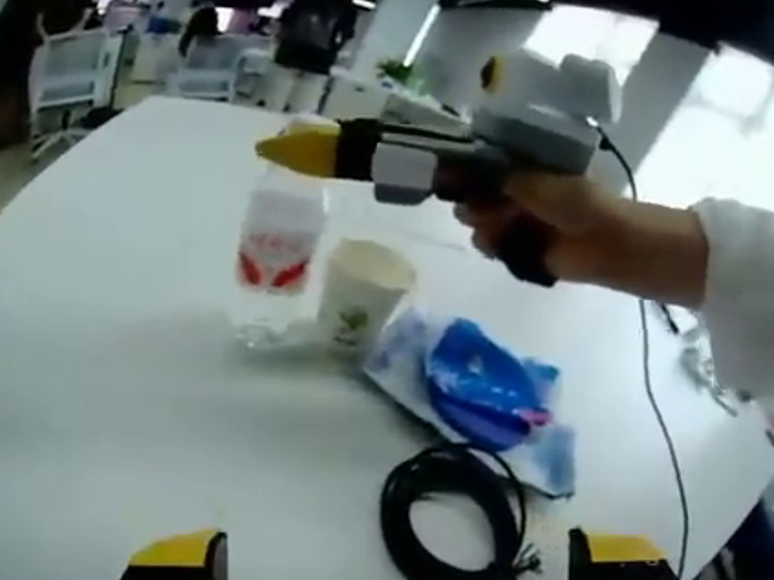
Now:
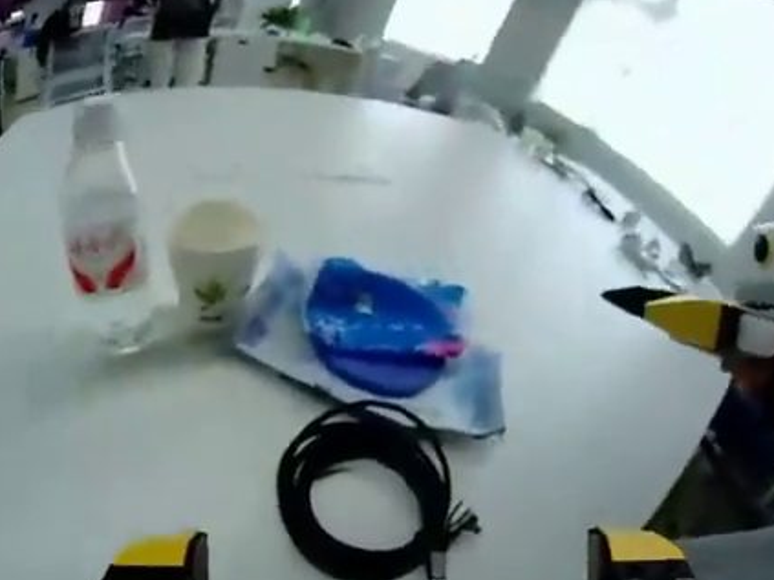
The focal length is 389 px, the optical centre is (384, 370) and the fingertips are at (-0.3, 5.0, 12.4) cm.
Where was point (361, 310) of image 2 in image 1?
[471, 369]
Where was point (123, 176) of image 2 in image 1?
[321, 196]
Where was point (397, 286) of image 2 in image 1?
[504, 356]
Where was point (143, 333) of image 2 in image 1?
[280, 336]
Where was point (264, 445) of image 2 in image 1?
[373, 461]
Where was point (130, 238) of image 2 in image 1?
[308, 249]
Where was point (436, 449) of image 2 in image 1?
[519, 497]
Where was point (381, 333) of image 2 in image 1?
[485, 392]
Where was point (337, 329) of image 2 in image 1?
[450, 380]
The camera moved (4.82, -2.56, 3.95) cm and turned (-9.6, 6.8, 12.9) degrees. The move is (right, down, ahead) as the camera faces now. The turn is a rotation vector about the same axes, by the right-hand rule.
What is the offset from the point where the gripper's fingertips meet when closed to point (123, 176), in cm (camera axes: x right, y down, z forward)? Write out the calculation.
Same point in image 1: (321, 196)
Lens distortion: too large to triangulate
Depth by eye ~ 15.9 cm
Right of the camera ~ -14.5 cm
Down from the camera ~ -10.8 cm
Offset = (right, down, depth) - fingertips = (-14.5, -10.8, 15.9) - (-0.3, 5.0, 12.4) = (-14.2, -15.8, 3.5) cm
If I closed now, would that point be between the fingertips? no
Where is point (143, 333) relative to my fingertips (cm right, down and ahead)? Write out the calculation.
Same point in image 1: (280, 336)
Lens distortion: too large to triangulate
Depth by eye ~ 24.4 cm
Right of the camera ~ -17.6 cm
Down from the camera ~ -2.7 cm
Offset = (right, down, depth) - fingertips = (-17.6, -2.7, 24.4) - (-0.3, 5.0, 12.4) = (-17.3, -7.7, 12.0) cm
If I closed now, would that point be between the fingertips? no
